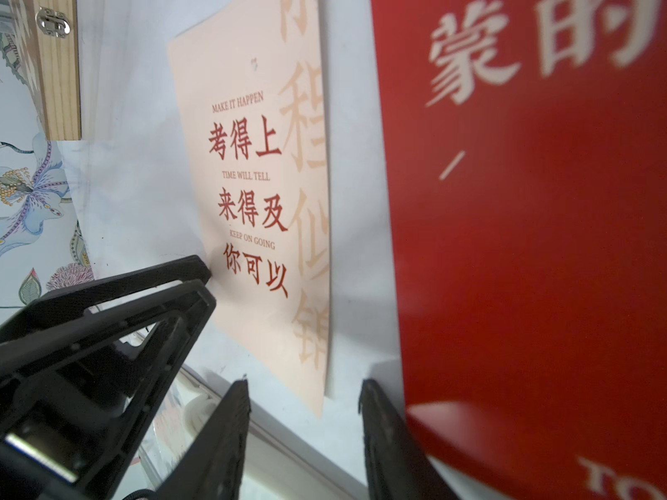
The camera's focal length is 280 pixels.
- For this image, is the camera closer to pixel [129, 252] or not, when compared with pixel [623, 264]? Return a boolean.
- false
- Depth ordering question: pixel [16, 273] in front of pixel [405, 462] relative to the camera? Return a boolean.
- false
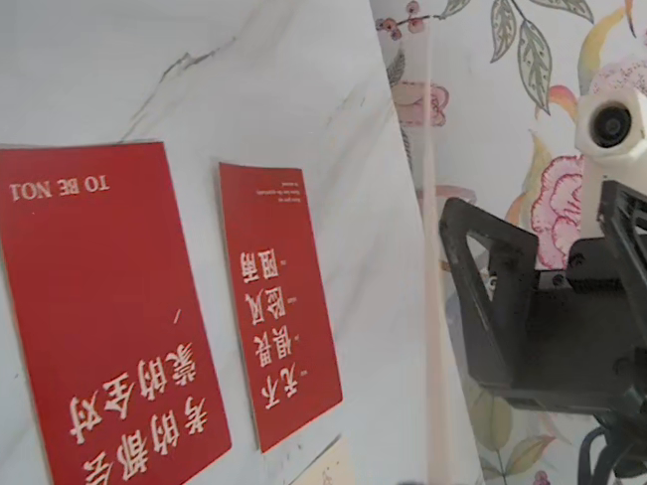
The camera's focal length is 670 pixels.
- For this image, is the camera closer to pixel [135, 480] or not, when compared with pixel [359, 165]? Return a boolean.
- true
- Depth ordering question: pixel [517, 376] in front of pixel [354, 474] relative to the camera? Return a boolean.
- true
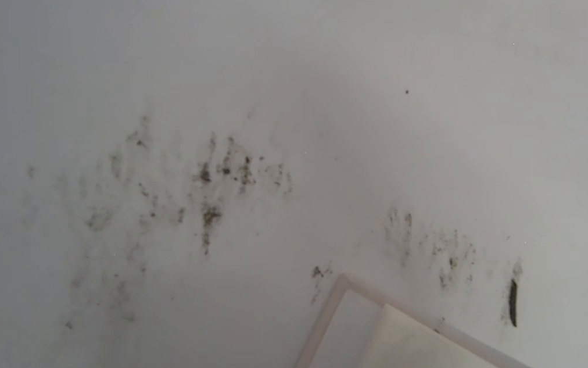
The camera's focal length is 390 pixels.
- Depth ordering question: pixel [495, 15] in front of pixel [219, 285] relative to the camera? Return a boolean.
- false
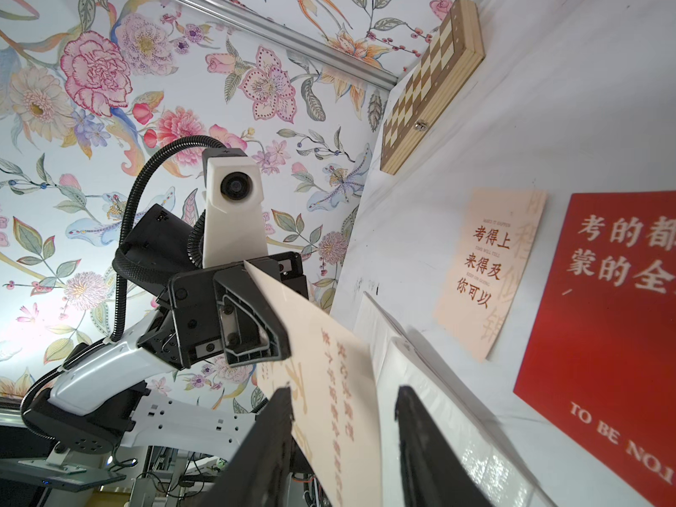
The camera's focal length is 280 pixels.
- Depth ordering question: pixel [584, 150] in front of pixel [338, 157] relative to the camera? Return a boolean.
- true
